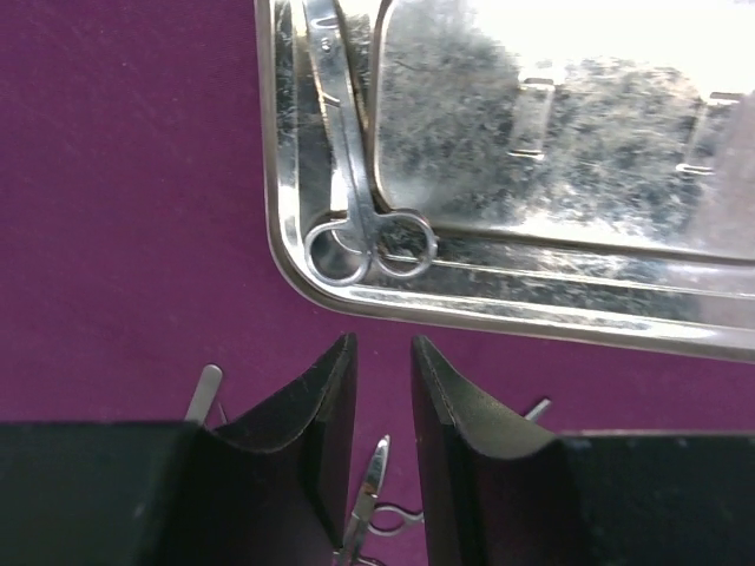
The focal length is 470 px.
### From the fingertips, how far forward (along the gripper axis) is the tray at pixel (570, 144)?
6.1 cm.

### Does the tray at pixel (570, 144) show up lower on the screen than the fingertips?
No.

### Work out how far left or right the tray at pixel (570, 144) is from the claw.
Right: 6.6 cm.

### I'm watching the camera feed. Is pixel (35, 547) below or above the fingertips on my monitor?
Below.

